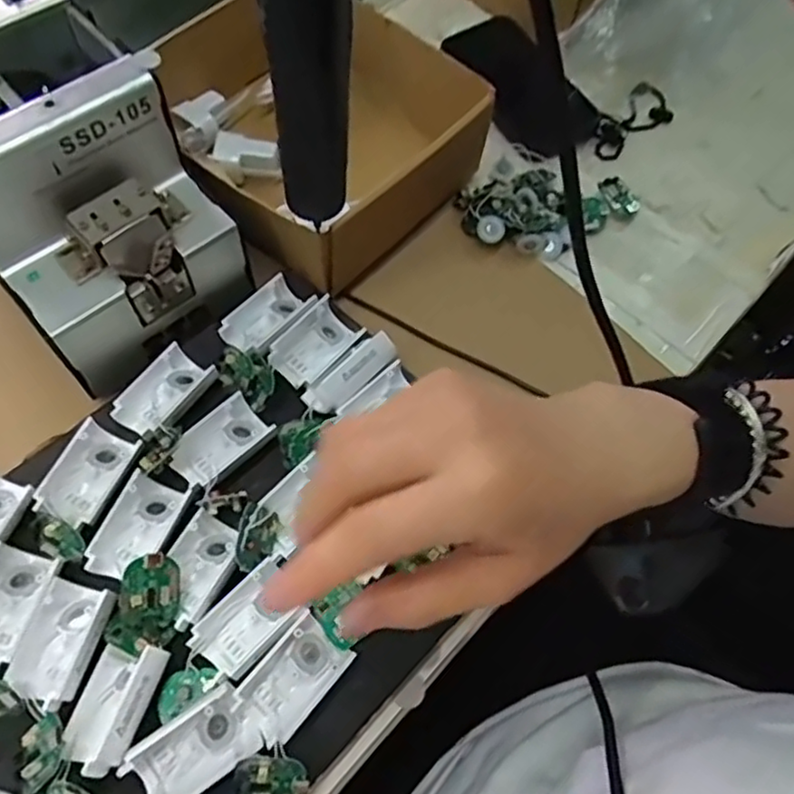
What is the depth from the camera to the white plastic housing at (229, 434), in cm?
39.1
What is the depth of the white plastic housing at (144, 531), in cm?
36.3
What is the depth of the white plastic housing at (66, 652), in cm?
33.7
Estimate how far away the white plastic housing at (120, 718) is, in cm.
31.6
